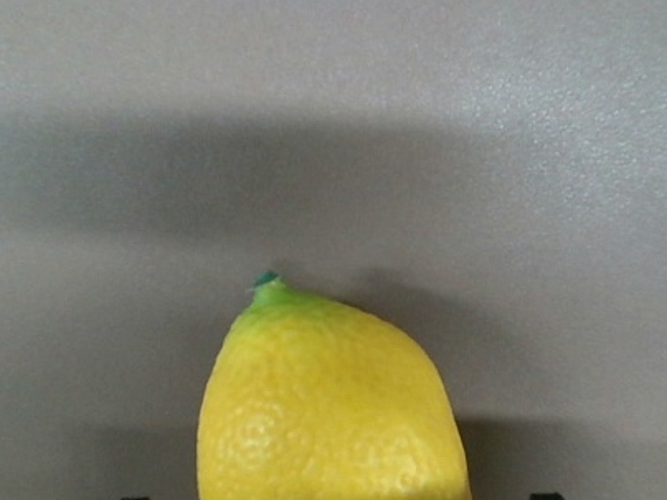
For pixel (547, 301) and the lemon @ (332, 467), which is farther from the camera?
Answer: pixel (547, 301)
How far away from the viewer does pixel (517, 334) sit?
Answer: 6.5 inches
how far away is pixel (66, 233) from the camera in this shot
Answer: 7.0 inches
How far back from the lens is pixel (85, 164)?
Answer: 6.8 inches
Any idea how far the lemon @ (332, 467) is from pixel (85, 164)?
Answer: 4.1 inches
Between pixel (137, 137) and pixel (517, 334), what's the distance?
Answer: 4.4 inches
